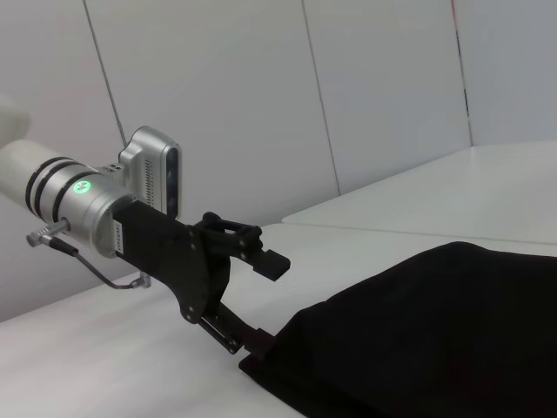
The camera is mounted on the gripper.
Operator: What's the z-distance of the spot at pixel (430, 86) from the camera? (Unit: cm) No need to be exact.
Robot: Approximately 116 centimetres.
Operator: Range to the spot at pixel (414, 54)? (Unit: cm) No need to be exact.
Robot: Approximately 113 centimetres.
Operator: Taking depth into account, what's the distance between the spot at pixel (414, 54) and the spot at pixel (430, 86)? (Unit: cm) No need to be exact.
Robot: Approximately 8 centimetres.
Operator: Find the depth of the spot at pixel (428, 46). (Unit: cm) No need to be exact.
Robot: Approximately 115 centimetres.
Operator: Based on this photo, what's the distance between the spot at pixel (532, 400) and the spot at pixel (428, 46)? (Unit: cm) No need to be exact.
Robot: Approximately 98 centimetres.
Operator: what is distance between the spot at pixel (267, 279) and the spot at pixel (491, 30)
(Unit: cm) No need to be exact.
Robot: Approximately 81 centimetres.
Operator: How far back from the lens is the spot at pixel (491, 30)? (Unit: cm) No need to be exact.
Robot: Approximately 111 centimetres.
